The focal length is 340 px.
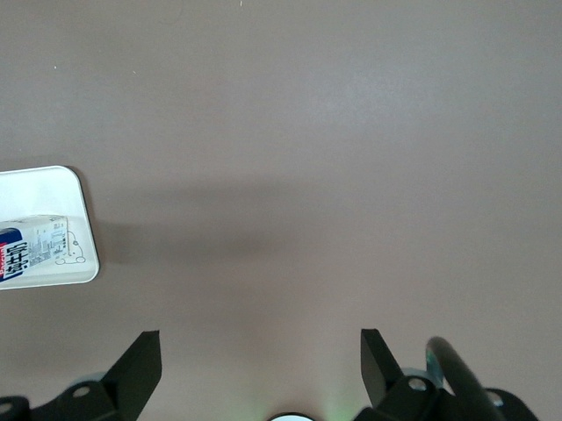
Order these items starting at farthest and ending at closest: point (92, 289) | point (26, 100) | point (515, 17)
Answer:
point (92, 289) > point (26, 100) > point (515, 17)

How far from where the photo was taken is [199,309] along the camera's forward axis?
631 millimetres

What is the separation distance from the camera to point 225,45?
52.8 cm

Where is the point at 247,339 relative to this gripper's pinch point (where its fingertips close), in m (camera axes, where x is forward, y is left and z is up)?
(0.475, 0.057, -0.182)

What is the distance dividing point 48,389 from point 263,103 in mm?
720

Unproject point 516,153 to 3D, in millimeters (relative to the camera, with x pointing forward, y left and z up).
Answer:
(537, -372, 93)

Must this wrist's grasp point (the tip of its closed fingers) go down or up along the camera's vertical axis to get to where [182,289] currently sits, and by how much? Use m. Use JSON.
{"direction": "down", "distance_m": 0.084}

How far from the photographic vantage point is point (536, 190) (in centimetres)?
54.7

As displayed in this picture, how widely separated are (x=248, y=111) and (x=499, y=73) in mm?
391

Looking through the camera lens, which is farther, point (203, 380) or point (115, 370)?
point (203, 380)

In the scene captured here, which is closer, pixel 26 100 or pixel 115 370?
pixel 115 370

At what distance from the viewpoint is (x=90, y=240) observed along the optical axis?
0.607m

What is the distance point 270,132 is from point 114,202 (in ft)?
0.984

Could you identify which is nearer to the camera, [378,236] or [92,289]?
[378,236]

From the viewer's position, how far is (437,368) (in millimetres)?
116

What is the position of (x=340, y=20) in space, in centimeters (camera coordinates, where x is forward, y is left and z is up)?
(51.0, -8.6, 29.0)

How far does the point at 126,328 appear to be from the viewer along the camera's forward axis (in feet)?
2.132

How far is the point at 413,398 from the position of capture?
0.097 meters

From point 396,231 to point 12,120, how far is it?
0.680 meters

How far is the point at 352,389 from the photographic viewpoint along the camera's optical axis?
0.649 meters

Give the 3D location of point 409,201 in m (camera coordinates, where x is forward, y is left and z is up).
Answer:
(0.564, -0.210, 0.018)

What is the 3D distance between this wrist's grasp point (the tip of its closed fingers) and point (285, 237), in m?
0.427

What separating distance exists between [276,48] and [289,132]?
0.130m

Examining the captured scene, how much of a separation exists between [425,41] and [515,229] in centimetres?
33.9

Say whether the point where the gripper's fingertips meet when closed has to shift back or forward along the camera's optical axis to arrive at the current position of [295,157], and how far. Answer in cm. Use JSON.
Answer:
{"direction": "forward", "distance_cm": 39.6}

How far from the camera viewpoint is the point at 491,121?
0.528 meters

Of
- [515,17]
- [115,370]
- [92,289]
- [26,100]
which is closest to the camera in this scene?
[115,370]
